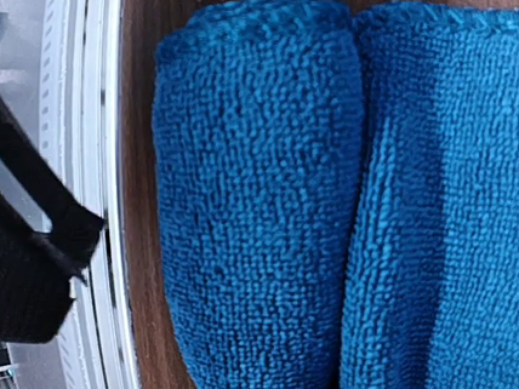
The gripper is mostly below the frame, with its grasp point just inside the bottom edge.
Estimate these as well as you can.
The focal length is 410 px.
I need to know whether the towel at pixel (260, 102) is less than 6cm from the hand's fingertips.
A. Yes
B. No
B

